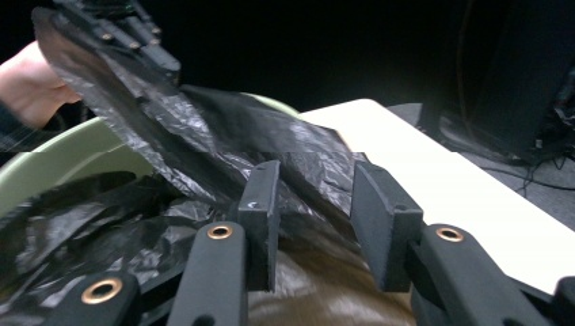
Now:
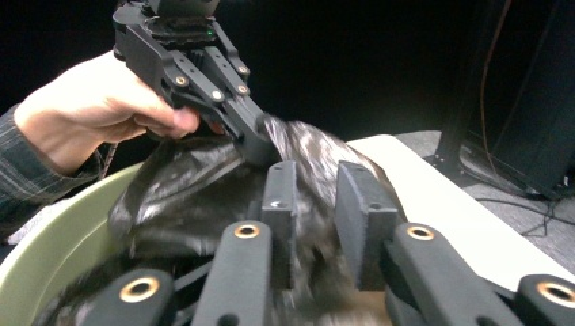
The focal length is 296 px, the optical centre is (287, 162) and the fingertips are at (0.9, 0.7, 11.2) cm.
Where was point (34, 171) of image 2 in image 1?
[9, 128]
